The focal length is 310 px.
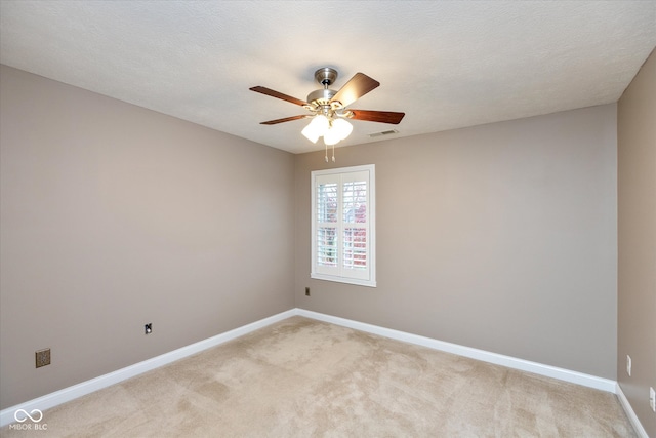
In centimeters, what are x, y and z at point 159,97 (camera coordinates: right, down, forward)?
(-146, -105, 268)

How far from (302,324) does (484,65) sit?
3.60 meters

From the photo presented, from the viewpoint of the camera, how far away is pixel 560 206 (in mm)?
2865

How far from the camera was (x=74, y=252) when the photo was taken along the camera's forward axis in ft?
8.16

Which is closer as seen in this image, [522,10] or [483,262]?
[522,10]

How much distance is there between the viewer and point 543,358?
9.59ft

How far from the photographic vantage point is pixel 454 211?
3.43 metres

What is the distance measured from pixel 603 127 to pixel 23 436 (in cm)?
498

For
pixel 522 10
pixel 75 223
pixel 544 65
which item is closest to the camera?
pixel 522 10

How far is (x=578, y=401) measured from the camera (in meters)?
2.47

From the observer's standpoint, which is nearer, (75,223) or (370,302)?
(75,223)

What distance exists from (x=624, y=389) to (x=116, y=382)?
420 cm

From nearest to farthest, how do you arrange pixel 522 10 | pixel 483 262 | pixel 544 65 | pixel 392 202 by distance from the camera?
pixel 522 10 < pixel 544 65 < pixel 483 262 < pixel 392 202

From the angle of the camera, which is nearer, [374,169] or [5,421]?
[5,421]

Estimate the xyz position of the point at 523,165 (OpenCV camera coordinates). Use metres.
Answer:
(1.93, -0.53, 3.04)

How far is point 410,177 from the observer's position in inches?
147

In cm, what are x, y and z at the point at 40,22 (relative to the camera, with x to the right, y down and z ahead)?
(-155, -106, 166)

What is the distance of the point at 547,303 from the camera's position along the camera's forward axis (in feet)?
9.57

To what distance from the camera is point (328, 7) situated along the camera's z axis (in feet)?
4.98

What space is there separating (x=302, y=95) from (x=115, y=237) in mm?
2065

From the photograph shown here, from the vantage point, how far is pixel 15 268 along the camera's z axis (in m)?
2.20

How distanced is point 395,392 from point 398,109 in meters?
2.48

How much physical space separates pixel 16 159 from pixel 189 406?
2206mm
